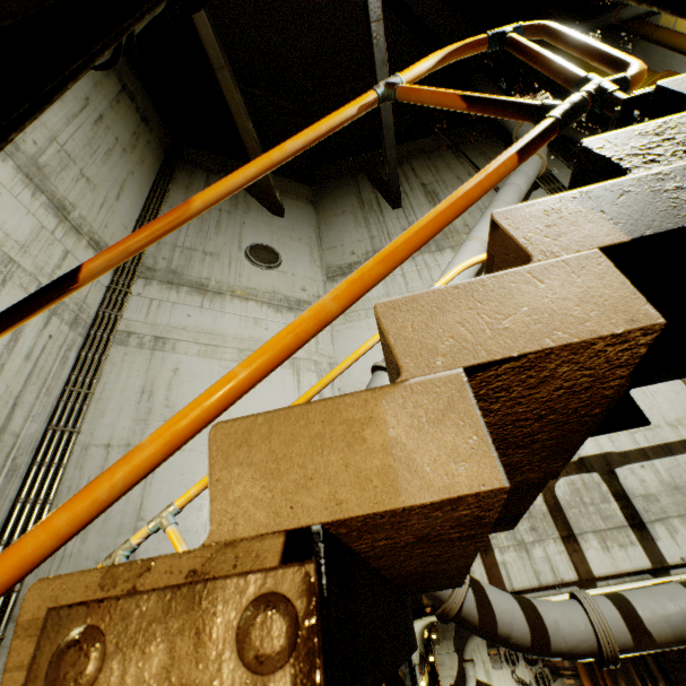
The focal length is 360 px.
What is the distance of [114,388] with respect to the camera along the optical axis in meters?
5.09

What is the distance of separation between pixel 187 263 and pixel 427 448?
24.4 ft

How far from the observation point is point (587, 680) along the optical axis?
15615 millimetres

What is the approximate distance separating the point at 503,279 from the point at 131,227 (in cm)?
797

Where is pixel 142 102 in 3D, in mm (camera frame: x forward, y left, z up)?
(8676, 4780, 5758)

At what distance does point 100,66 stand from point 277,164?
3.91 metres

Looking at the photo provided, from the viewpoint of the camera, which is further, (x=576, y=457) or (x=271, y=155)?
(x=576, y=457)

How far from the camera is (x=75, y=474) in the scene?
14.1 feet

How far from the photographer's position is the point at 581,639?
11.8 feet

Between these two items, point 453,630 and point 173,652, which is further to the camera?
point 453,630

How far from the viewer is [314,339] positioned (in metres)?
7.19

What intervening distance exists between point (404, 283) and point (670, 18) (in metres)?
7.75

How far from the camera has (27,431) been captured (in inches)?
166

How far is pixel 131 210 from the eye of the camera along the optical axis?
23.7 feet

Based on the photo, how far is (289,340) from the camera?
101 cm

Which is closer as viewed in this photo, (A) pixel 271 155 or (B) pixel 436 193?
(A) pixel 271 155

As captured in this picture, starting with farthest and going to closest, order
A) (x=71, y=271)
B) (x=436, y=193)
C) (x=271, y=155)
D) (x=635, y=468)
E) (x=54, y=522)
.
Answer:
(x=436, y=193) → (x=635, y=468) → (x=271, y=155) → (x=71, y=271) → (x=54, y=522)

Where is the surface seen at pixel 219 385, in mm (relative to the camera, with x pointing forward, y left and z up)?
(954, 323, -113)

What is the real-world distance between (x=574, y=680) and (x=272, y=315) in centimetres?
2153

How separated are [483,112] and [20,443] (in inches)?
212

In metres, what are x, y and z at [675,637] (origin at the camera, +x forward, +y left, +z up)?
(3.50, -3.24, -2.87)

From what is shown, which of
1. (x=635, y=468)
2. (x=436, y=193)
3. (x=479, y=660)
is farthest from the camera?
(x=479, y=660)

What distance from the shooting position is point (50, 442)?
4.33 m
